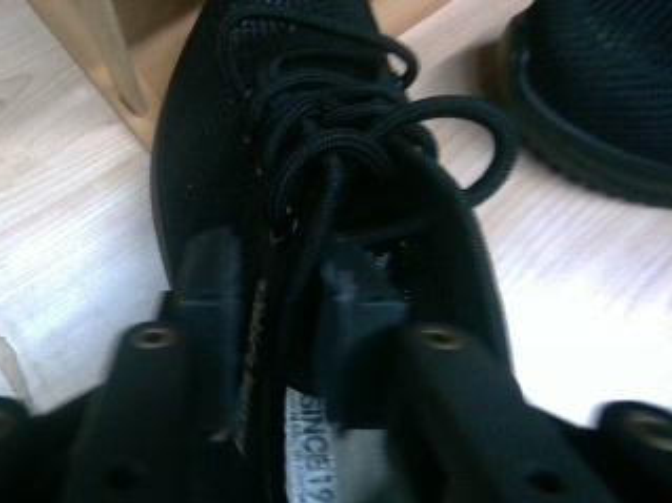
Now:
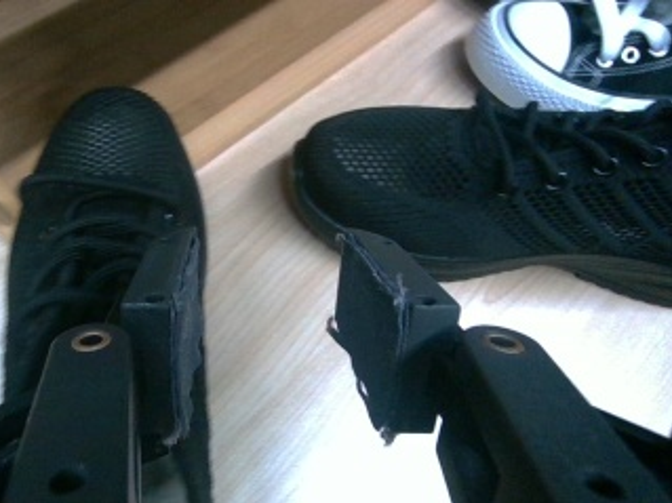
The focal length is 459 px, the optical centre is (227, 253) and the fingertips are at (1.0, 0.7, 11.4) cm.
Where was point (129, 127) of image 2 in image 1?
out of view
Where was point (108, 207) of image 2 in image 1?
[321, 67]
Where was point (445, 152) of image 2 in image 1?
out of view
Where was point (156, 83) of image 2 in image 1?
out of view
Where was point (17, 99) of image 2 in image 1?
out of view
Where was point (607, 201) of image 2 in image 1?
out of view
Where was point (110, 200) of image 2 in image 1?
[320, 61]
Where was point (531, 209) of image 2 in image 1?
out of view
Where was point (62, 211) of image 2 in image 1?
[261, 69]
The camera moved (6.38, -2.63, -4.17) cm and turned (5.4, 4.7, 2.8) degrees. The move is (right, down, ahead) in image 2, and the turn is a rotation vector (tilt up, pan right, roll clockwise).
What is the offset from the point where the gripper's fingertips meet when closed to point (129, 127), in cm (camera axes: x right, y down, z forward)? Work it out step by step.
Same point in image 1: out of view, so can't triangulate
Depth by eye ≈ 22.3 cm
Right of the camera = (x − centre x) × depth / focal length = (129 − 227) × 22.3 / 459 = -4.8 cm
Down from the camera = (y − centre y) × depth / focal length = (127 − 253) × 22.3 / 459 = -6.1 cm
From the fingertips = (right, down, depth) − fingertips = (-4.8, -6.1, 22.3) − (1.0, 0.7, 11.4) = (-5.8, -6.8, 10.9) cm
Would the fingertips close on that exact spot? no
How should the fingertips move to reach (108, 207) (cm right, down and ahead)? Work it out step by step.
Same point in image 1: (321, 67)
Lens distortion: small
Without the rotation = (321, 67) rotated by (-5.4, -4.7, -2.8) degrees = (272, 114)
Parallax in x = 272 − 108 = 164 px
Pixels from centre = 272 − 227 = 45 px
Depth = (focal length × move right − pixels from centre × move ahead) / parallax = (459 × 6.38 − 45 × (-4.17)) / 164 = (2928.42 − (-187.65)) / 164 = 3116.07 / 164 = 19.0 cm
Right of the camera = (x − centre x) × depth / focal length = (108 − 227) × 19.0 / 459 = -4.9 cm
Down from the camera = (y − centre y) × depth / focal length = (207 − 253) × 19.0 / 459 = -1.9 cm
From the fingertips = (right, down, depth) − fingertips = (-4.9, -1.9, 19.0) − (1.0, 0.7, 11.4) = (-5.9, -2.6, 7.6) cm
Would the fingertips close on that exact spot? no
